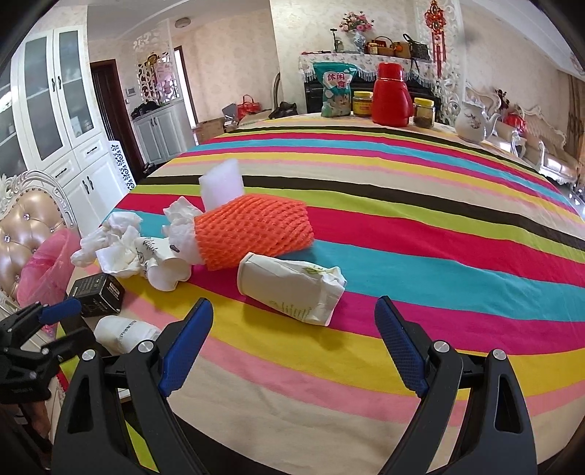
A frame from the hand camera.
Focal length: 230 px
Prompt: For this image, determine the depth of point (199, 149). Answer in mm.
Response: The camera is 664 mm from point (199, 149).

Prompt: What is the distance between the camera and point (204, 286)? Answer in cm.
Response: Maybe 22.9 cm.

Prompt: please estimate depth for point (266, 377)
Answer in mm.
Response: It's 151 mm away.

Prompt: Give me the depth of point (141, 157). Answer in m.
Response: Roughly 2.682 m from the viewpoint.

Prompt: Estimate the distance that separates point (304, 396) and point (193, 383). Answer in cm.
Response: Estimated: 9.2 cm.

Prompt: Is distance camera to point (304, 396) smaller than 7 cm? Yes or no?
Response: No.

